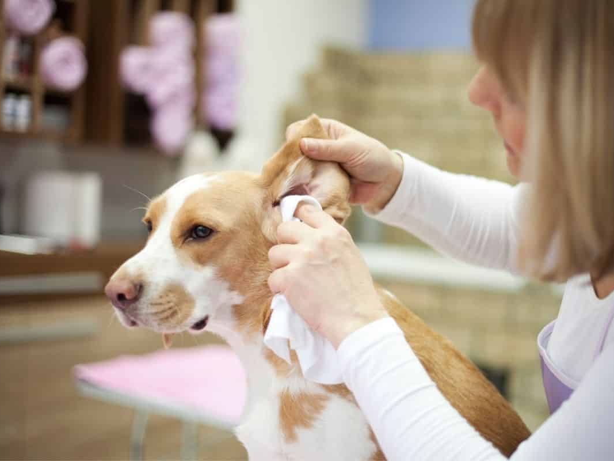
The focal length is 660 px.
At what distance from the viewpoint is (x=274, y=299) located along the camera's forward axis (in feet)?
2.39

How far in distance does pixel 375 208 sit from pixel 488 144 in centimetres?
363

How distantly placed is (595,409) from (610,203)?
0.17 metres

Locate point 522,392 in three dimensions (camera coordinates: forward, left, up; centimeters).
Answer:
(322, -106, -79)

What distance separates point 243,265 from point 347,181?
0.17 m

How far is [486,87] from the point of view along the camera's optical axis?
2.18 ft

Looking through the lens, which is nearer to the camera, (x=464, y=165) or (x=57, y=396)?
(x=57, y=396)

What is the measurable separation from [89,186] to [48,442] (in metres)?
1.02

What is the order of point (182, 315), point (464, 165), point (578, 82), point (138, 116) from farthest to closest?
point (464, 165)
point (138, 116)
point (182, 315)
point (578, 82)

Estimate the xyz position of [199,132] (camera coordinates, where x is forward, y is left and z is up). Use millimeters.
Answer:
(3483, 562, 513)

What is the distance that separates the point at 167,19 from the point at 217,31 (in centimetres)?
43

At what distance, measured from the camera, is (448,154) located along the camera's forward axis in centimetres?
458

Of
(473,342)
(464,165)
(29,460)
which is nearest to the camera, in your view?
(29,460)

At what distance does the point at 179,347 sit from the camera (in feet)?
9.39

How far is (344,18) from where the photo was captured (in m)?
4.93

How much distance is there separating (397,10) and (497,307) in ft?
8.24

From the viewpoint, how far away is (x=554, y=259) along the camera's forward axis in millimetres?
589

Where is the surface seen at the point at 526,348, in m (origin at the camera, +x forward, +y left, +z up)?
(3.59, -1.20, -0.64)

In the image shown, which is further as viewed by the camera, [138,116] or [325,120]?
[138,116]

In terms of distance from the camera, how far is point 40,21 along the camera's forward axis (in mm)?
2551

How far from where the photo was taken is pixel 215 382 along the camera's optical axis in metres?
1.90

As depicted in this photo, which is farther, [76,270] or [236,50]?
[236,50]

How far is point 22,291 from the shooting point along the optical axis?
235 centimetres
